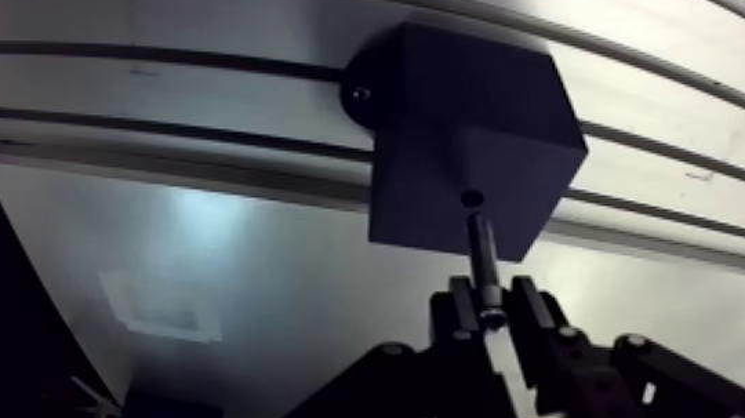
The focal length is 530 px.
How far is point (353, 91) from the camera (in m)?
0.242
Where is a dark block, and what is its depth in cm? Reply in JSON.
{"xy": [464, 117], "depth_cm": 18.9}
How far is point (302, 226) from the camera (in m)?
0.320
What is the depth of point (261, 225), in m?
0.318
